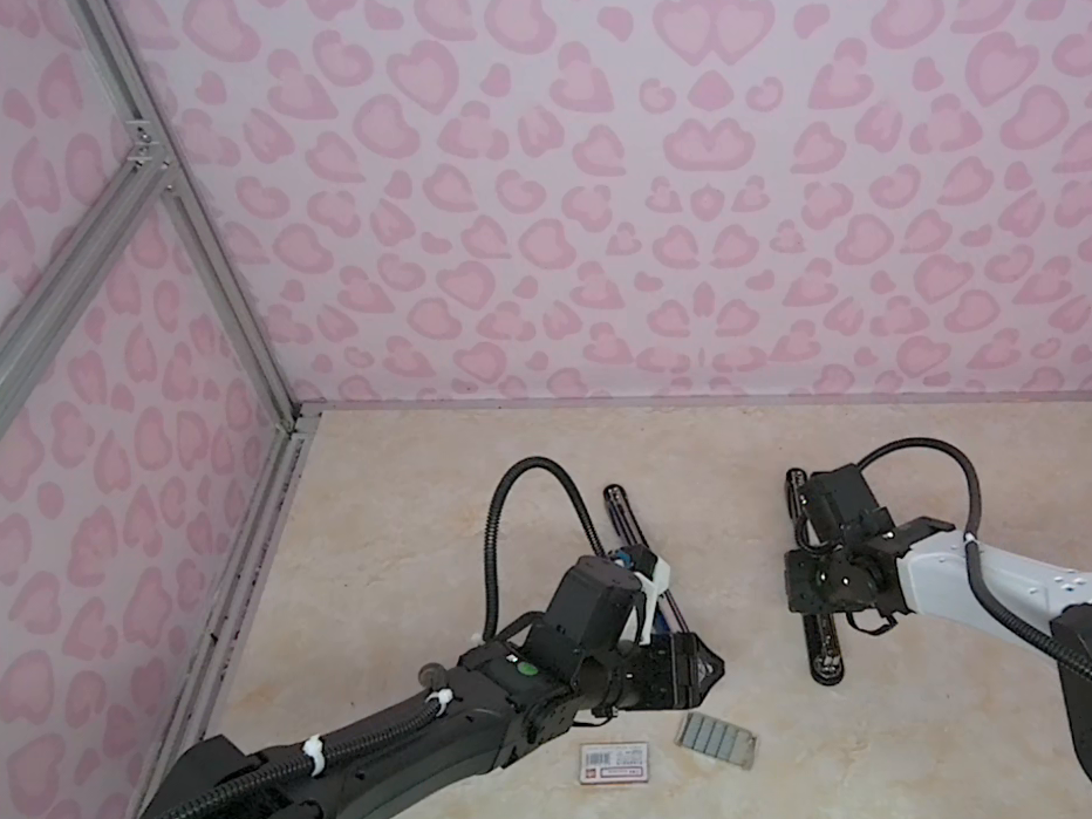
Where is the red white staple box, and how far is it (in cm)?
(600, 763), 88.8 cm
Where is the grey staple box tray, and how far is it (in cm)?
(717, 738), 91.8 cm
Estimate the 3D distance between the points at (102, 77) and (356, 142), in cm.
24.0
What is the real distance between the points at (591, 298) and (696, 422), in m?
0.224
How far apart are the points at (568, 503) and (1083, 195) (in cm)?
71.9
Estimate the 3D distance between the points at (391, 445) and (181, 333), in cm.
28.5
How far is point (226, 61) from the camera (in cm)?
89.2
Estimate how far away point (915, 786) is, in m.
0.890
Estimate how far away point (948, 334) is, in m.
1.189
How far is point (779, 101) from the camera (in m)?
0.949
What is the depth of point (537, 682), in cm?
63.4
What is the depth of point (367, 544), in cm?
108.1
